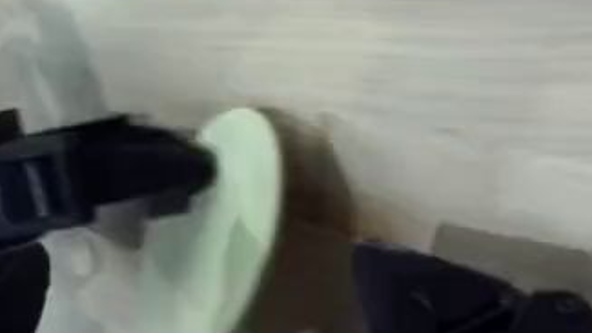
Estimate the distance from the camera to point 552,272. I need it in cm.

around 22.2 cm

Which object lies further away from the lens, point 64,290 or point 277,121?

point 64,290

If I'm looking through this camera, how far away is point 301,10? I need it in cm.

around 28.4 cm

Between point 115,121 and point 407,161, which is nearer the lens?

point 407,161

Along the viewing direction, how far away is point 326,4? I need it in cm.

around 27.6 cm

